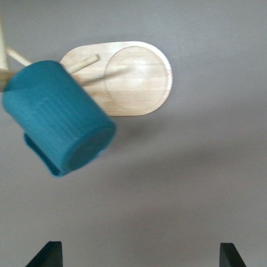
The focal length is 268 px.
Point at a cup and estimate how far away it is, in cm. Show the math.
Pixel: (58, 116)
Edges: (18, 72), (92, 159)
Size in the image = √((92 − 18)² + (159 − 72)²) = 114 px
Physical size ≈ 11.6 cm
Distance = focal length × physical size / size in the image = 268 × 11.6 / 114 = 27.3 cm
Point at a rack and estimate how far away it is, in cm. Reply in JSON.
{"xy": [133, 78], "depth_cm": 50.2}
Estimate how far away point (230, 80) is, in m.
0.508
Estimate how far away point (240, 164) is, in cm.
54.5
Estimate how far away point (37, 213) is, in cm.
57.4
